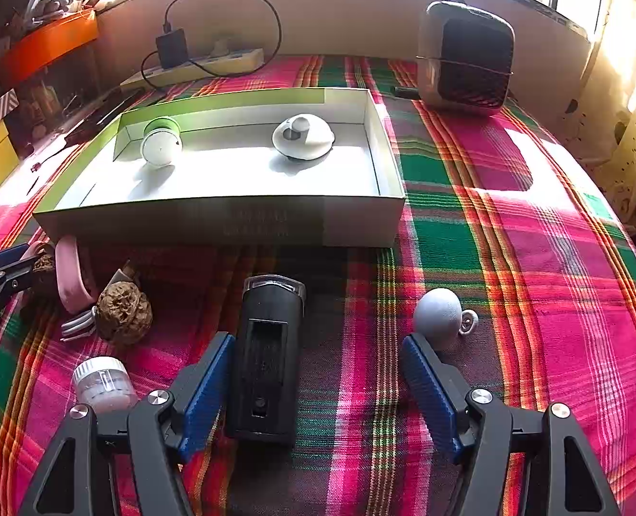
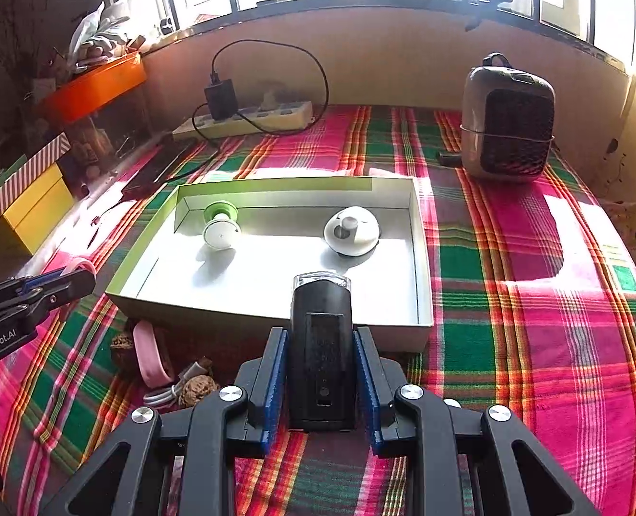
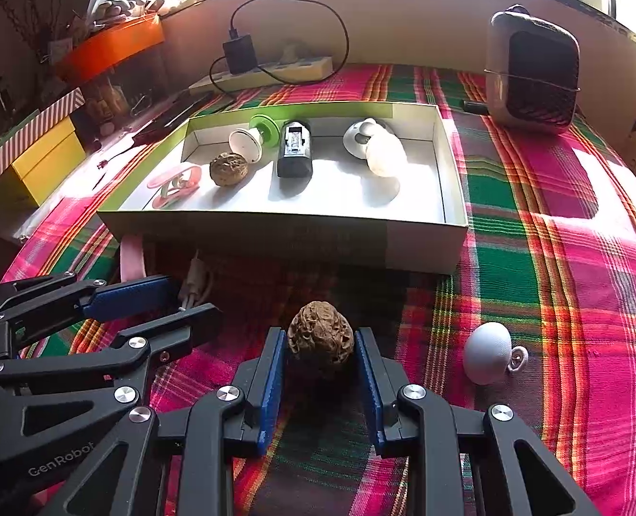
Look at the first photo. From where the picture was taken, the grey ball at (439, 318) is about 108 mm away.
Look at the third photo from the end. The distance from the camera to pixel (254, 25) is 407 mm.
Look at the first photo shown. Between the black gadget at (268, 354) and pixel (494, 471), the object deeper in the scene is the black gadget at (268, 354).
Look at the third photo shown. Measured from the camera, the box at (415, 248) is 134 mm away.
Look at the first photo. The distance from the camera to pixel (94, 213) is 134 mm.
